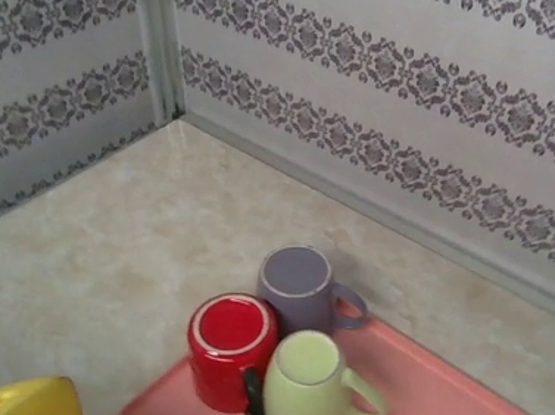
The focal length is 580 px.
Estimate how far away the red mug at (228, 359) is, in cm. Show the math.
Physical size ≈ 11.6 cm
Opposite edges: (220, 412), (239, 292)
Size in pixels = √((239 − 220)² + (412 − 292)²) = 121 px
Depth = focal length × physical size / size in pixels = 580 × 11.6 / 121 = 55.6 cm
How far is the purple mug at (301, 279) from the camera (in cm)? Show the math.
Physical size ≈ 10.5 cm
Opposite edges: (284, 247), (329, 333)
Size in pixels = √((329 − 284)² + (333 − 247)²) = 97 px
Depth = focal length × physical size / size in pixels = 580 × 10.5 / 97 = 62.8 cm
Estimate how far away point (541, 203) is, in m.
0.683
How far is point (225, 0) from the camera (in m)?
0.812
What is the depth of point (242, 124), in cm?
92.8
